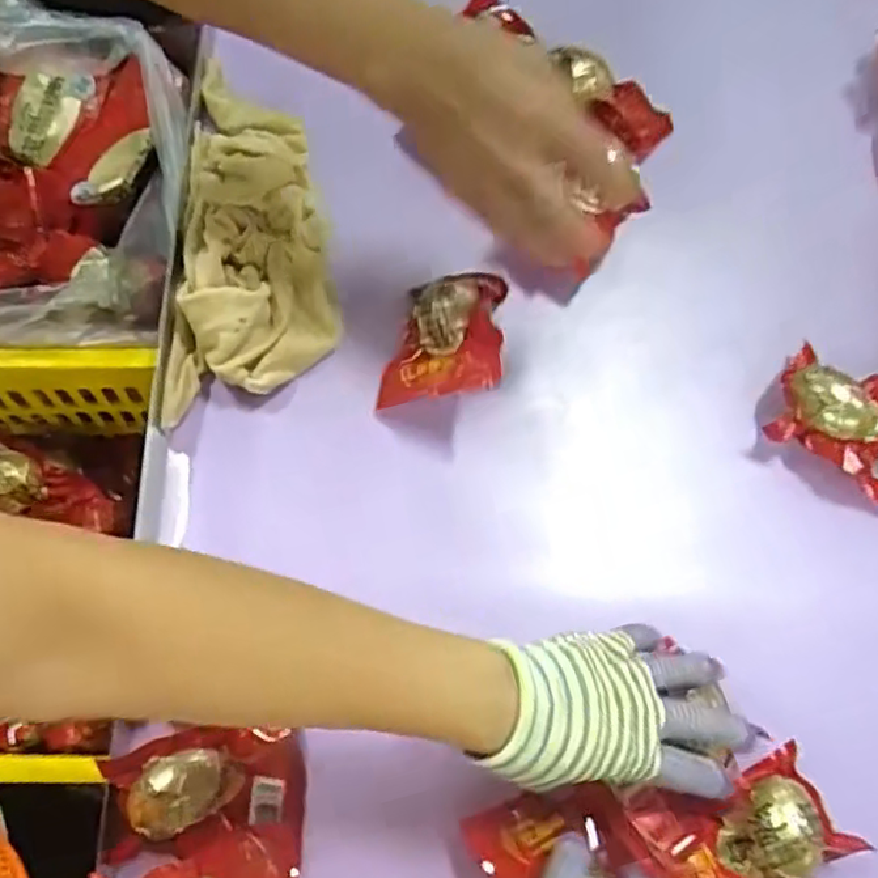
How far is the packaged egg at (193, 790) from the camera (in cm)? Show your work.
Opposite edges: (107, 801), (305, 799)
True span ≈ 11.4 cm
Span in pixels = √((305 - 107)² + (801 - 799)²) = 198 px
Focal length ≈ 850 px
Depth = focal length · true span / span in pixels = 850 · 11.4 / 198 = 48.9 cm
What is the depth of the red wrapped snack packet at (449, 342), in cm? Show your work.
Opposite edges: (442, 277), (442, 397)
True span ≈ 8.2 cm
Span in pixels = 397 - 277 = 120 px
Depth = focal length · true span / span in pixels = 850 · 8.2 / 120 = 58.1 cm
